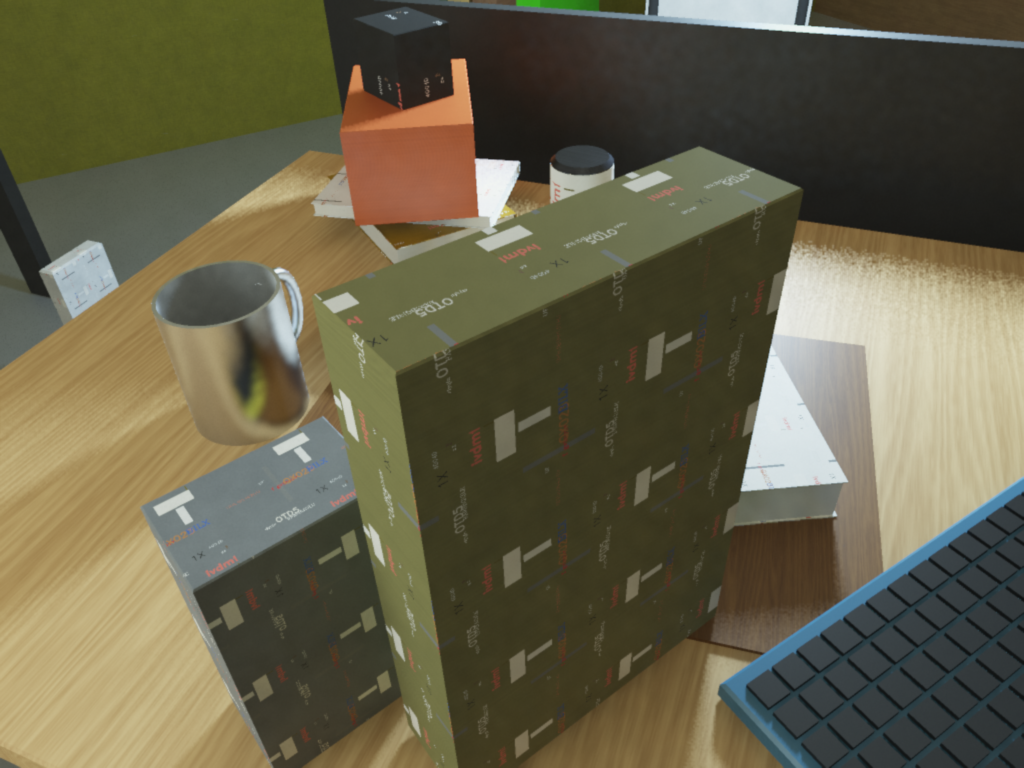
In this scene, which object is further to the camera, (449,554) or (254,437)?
(254,437)

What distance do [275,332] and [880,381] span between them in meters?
0.470

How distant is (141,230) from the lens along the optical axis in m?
2.653

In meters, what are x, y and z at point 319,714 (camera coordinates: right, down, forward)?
(-0.097, 0.167, 0.409)

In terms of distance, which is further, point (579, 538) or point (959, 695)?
point (959, 695)

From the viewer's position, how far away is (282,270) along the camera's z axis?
2.095ft

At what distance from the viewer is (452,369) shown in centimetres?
24.1

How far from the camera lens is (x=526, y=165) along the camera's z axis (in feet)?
3.474

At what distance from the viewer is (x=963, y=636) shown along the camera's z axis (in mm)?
450

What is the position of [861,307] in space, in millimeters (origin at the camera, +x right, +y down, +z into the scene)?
(314, -69, 729)

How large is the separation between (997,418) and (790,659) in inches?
11.76

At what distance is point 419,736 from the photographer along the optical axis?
0.422 m

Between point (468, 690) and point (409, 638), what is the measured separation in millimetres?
33

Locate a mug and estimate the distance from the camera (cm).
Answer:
(239,356), 56.8 cm

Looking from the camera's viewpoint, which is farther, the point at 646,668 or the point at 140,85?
the point at 140,85

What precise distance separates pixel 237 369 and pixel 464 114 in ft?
1.116

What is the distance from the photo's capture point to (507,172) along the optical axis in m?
0.880

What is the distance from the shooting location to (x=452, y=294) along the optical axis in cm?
25.9
